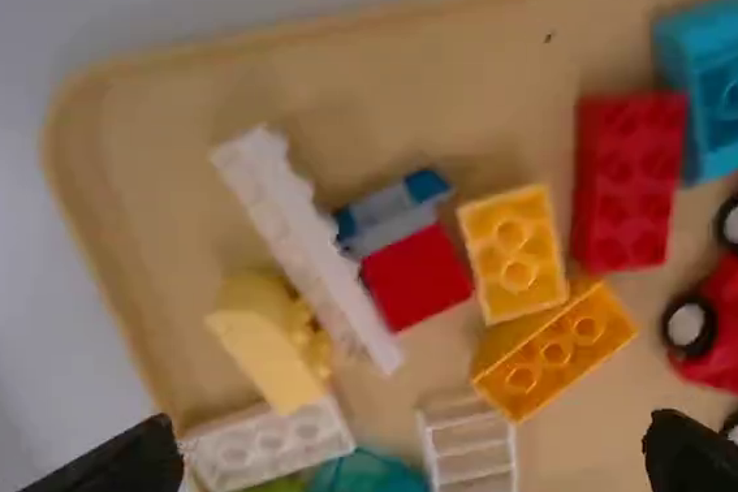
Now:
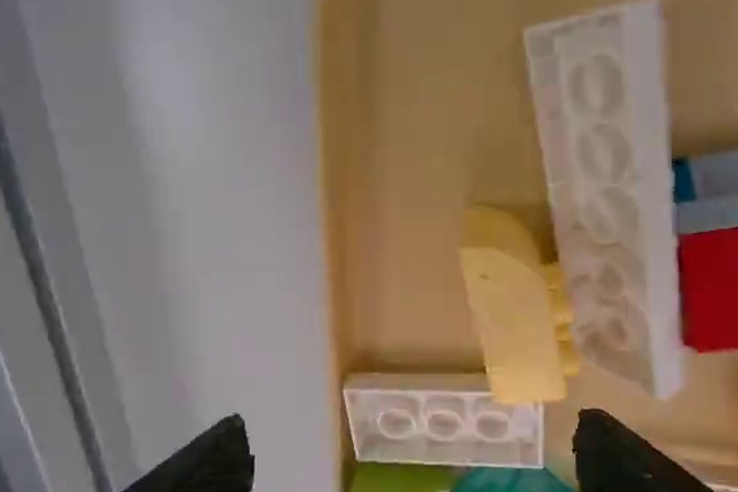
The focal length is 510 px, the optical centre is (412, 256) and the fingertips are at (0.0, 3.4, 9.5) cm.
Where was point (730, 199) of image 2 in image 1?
[380, 226]
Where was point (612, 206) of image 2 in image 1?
[301, 254]
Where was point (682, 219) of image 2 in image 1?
[355, 248]
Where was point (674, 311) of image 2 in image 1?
[376, 309]
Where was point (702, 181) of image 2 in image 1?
[363, 217]
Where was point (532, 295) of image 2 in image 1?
[267, 331]
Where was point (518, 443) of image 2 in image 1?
[337, 436]
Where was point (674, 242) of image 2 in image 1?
[355, 265]
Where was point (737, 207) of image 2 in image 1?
[387, 229]
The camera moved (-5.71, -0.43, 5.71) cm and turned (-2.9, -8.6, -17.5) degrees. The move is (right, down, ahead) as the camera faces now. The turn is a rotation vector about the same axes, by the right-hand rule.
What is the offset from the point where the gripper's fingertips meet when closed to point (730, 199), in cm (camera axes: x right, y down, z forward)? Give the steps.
Same point in image 1: (380, 226)
Lens distortion: small
Without the rotation = (380, 226) rotated by (2.9, 8.6, 17.5) degrees = (470, 204)
Shift in x = 470 - 730 = -260 px
Pixels from centre = 470 - 412 = 58 px
Depth = (focal length * move right - pixels from centre * move ahead) / shift = (510 * (-5.71) - 58 * 5.71) / (-260) = (-2912.1 - 331.18) / (-260) = -3243.28 / (-260) = 12.5 cm
Right of the camera = (x - centre x) * depth / focal length = (730 - 412) * 12.5 / 510 = 7.8 cm
Down from the camera = (y - centre y) * depth / focal length = (199 - 256) * 12.5 / 510 = -1.4 cm
From the fingertips = (right, down, depth) - fingertips = (7.8, -1.4, 12.5) - (0.0, 3.4, 9.5) = (7.8, -4.8, 3.0) cm
If I closed now, would that point be between the fingertips? no
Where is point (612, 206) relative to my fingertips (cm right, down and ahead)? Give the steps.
Same point in image 1: (301, 254)
Lens distortion: small
Without the rotation = (301, 254) rotated by (2.9, 8.6, 17.5) degrees = (387, 208)
Shift in x = 387 - 612 = -225 px
Pixels from centre = 387 - 412 = -25 px
Depth = (focal length * move right - pixels from centre * move ahead) / shift = (510 * (-5.71) - (-25) * 5.71) / (-225) = (-2912.1 - (-142.75)) / (-225) = -2769.35 / (-225) = 12.3 cm
Right of the camera = (x - centre x) * depth / focal length = (612 - 412) * 12.3 / 510 = 4.8 cm
Down from the camera = (y - centre y) * depth / focal length = (206 - 256) * 12.3 / 510 = -1.2 cm
From the fingertips = (right, down, depth) - fingertips = (4.8, -1.2, 12.3) - (0.0, 3.4, 9.5) = (4.8, -4.6, 2.8) cm
If I closed now, would that point be between the fingertips? no
